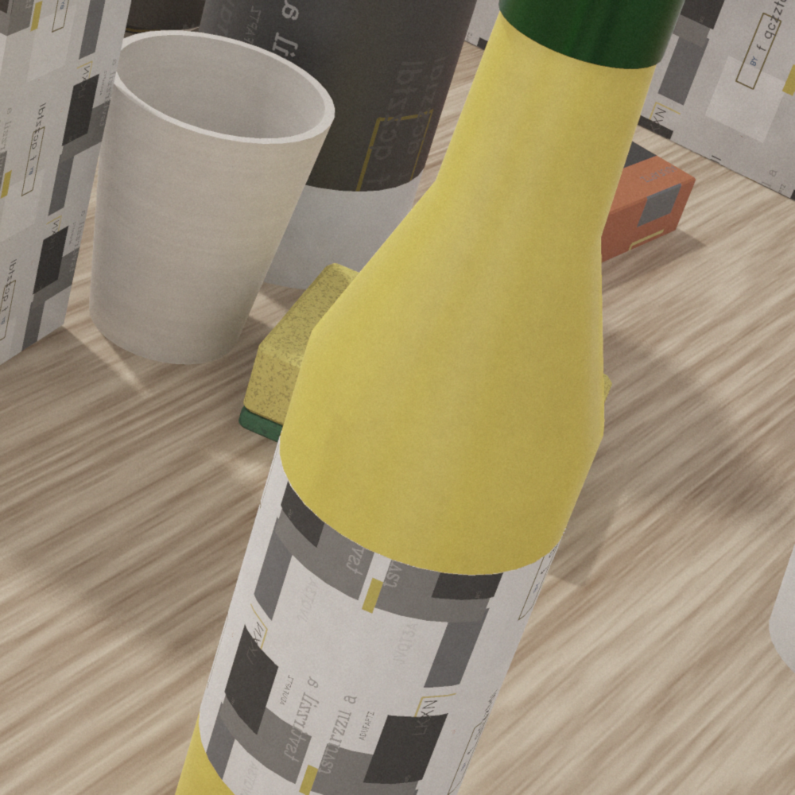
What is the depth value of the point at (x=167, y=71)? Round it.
60 centimetres
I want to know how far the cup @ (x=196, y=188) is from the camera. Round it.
55 centimetres
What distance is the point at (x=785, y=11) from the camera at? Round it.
80 centimetres
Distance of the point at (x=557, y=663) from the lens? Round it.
53 centimetres
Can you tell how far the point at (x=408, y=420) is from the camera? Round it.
34 centimetres
